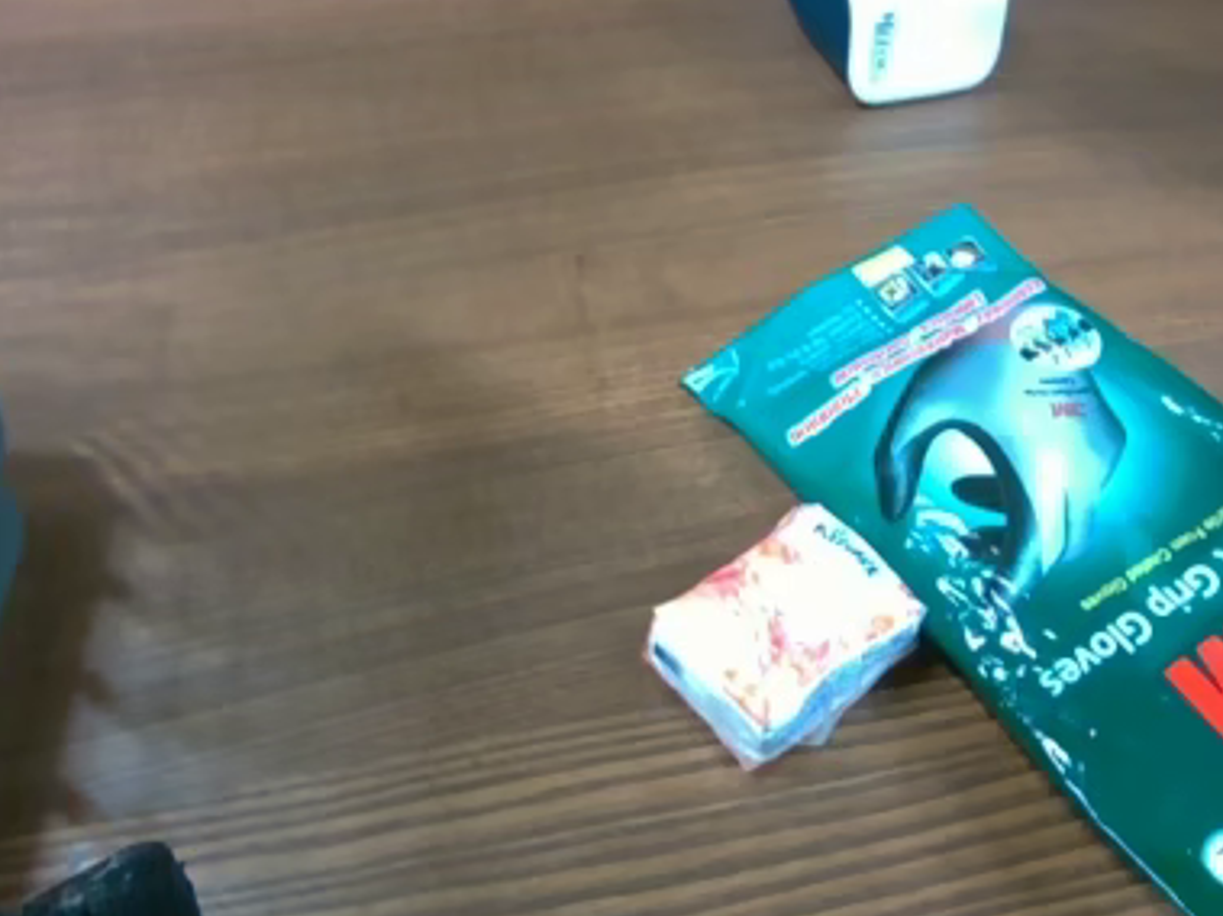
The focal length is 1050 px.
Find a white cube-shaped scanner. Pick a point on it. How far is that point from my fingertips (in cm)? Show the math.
Where the fingertips would meet: at (731, 898), depth ≈ 9.5 cm
White cube-shaped scanner: at (901, 8), depth ≈ 50.5 cm
Forward = object depth - fingertip depth = 50.5 - 9.5 = 41.0 cm
Right of the fingertips ≈ 7.8 cm
Down from the fingertips ≈ -28.6 cm
Distance = √(forward² + right² + down²) = √(41.0² + 7.8² + (-28.6)²) = 50.6 cm
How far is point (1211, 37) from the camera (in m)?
0.610
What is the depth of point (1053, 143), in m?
0.532
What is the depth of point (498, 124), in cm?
51.3
